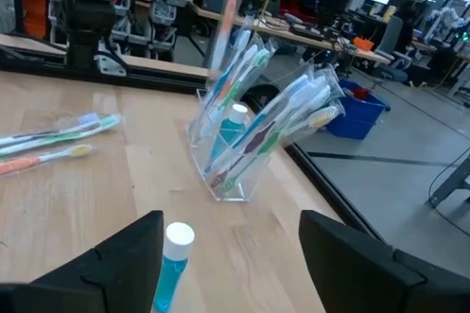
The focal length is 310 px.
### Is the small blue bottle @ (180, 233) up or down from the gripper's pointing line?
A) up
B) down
B

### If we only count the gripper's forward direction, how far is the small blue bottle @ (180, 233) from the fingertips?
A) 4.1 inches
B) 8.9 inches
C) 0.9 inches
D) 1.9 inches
A

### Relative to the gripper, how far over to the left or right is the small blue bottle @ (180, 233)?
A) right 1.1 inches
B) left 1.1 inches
B

